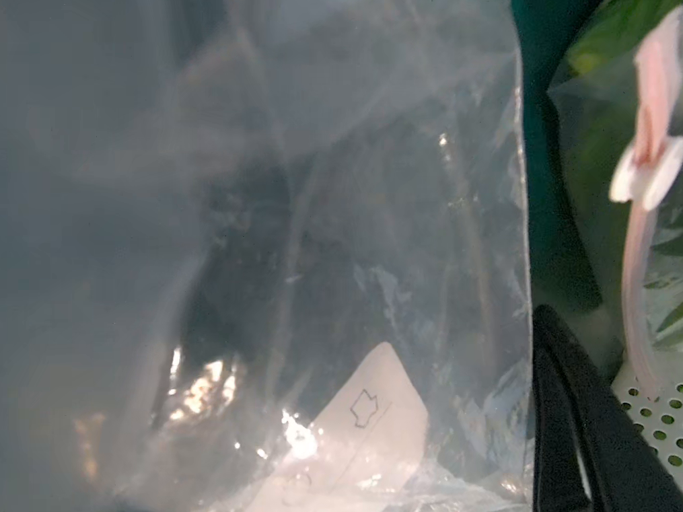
> How far is point (675, 423) located from point (218, 111)? (Unit: cm)
32.5
> Which is further into the scene, point (599, 469) or point (350, 190)?
point (599, 469)
> Is point (671, 18) nearer the camera than point (566, 373) is? (Y/N)
Y
> Which of point (218, 111) or point (675, 423) is the shorter distance from the camera?
point (218, 111)
> Can you tell if point (198, 59) is more than 10 cm away from the camera? (Y/N)
N
